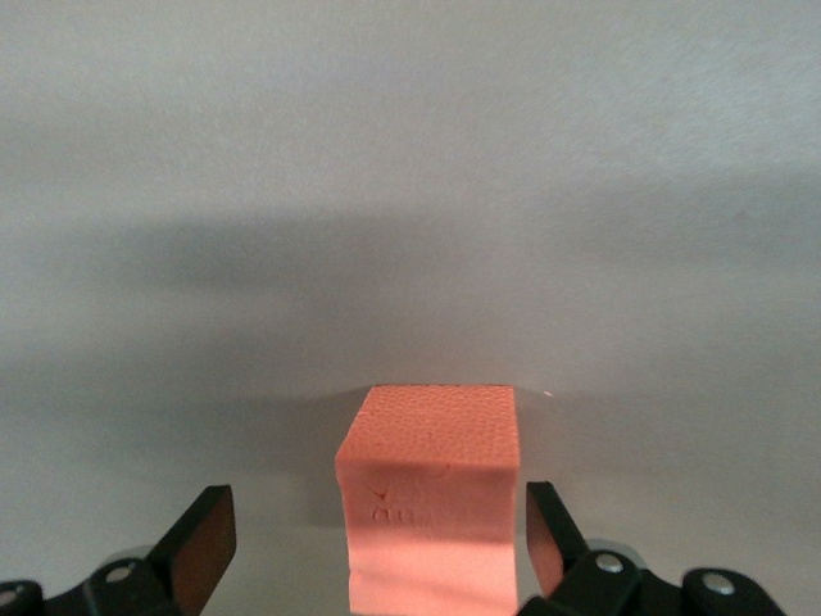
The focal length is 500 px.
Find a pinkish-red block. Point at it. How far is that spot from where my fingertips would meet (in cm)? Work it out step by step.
Where the fingertips would meet: pixel (381, 490), depth ≈ 16.4 cm
Pinkish-red block: pixel (429, 452), depth ≈ 15.5 cm
Ahead = object depth - fingertip depth = 15.5 - 16.4 = -0.9 cm
Right of the fingertips ≈ 1.6 cm
Down from the fingertips ≈ -1.5 cm
Straight-line distance = √(ahead² + right² + down²) = √((-0.9)² + 1.6² + (-1.5)²) = 2.4 cm
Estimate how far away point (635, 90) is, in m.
0.170
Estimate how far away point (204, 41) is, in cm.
19.0
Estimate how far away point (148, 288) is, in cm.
22.2
